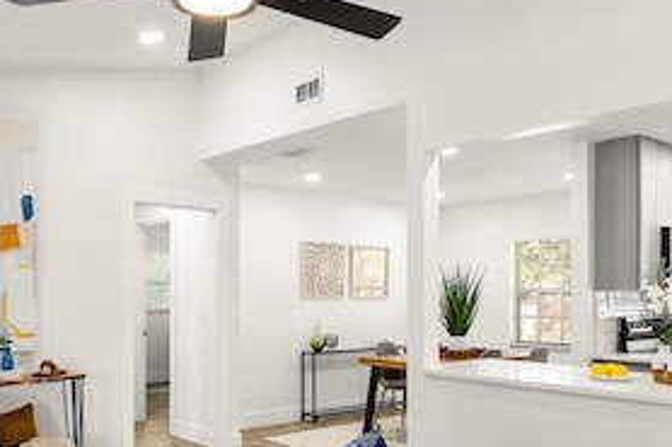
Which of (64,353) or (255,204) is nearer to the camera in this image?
(64,353)

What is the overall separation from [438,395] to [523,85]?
5.31 feet

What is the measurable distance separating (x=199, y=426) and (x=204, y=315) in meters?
0.99

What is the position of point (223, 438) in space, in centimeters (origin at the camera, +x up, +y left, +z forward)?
(-177, 93, 611)

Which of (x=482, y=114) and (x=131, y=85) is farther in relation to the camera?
(x=131, y=85)

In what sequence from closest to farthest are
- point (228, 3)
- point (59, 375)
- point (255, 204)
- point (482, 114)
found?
1. point (228, 3)
2. point (482, 114)
3. point (59, 375)
4. point (255, 204)

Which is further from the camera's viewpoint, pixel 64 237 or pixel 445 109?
pixel 64 237

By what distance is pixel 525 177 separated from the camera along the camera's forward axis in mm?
7779

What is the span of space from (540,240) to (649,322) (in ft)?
10.3

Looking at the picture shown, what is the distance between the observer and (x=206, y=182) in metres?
6.04

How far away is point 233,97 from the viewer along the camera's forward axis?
564 cm

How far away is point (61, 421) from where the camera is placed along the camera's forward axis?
202 inches

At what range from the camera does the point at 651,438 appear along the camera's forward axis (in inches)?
126

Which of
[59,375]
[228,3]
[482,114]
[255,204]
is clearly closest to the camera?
[228,3]

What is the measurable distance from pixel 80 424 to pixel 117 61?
2.48 meters

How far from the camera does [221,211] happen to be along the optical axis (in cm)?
611

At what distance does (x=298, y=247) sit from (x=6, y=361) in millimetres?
3737

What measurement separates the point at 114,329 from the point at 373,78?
8.42 ft

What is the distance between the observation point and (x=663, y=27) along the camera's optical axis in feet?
10.7

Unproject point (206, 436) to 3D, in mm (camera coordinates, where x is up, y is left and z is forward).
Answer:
(-1842, 1123, 6430)

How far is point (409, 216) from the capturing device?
4.27 meters

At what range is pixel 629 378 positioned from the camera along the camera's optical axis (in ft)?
12.2

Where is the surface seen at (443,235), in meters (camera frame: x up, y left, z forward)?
(-0.18, -1.37, 10.05)
